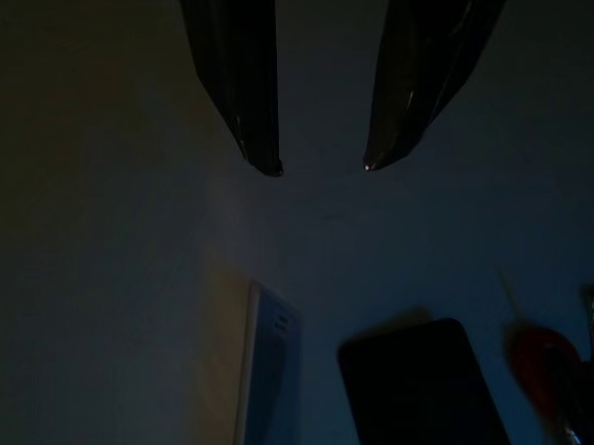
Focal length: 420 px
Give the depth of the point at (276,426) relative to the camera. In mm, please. approx. 65 mm
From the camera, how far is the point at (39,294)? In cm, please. approx. 6.6 cm
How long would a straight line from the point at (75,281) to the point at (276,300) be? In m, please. approx. 0.033 m
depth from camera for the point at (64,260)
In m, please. approx. 0.068 m
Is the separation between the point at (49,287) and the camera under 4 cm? no
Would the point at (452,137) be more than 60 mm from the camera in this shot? yes
